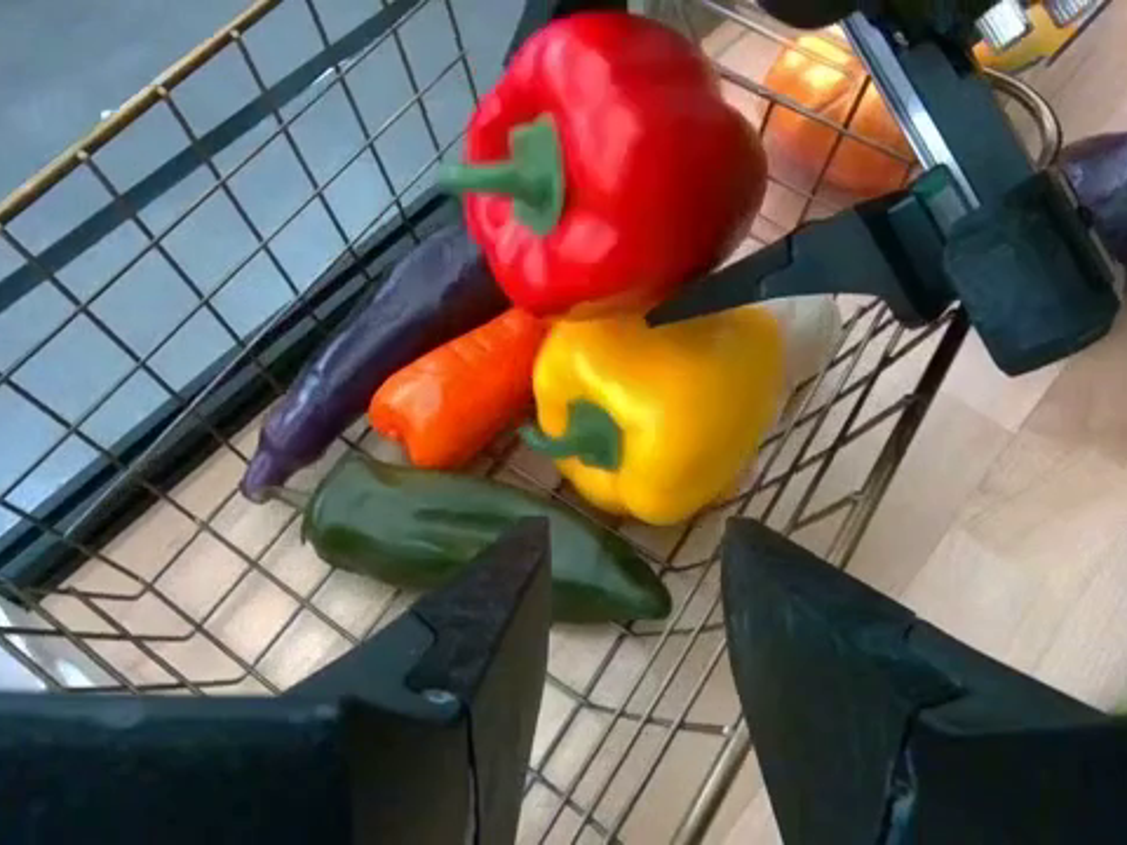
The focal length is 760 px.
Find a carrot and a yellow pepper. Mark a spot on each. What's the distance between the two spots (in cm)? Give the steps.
Carrot: at (470, 386), depth ≈ 27.4 cm
Yellow pepper: at (658, 411), depth ≈ 23.2 cm
Gap in the image plane ≈ 6.3 cm
Depth gap = 27.4 − 23.2 = 4.2 cm
Distance = √(gap in the image plane² + depth gap²) = √(6.3² + 4.2²) = 7.6 cm
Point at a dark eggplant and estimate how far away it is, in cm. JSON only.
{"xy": [376, 353], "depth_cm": 28.7}
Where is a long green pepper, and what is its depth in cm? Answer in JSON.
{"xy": [470, 529], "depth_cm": 25.1}
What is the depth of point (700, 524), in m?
0.287
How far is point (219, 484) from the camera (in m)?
0.307
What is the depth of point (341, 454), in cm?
30.7
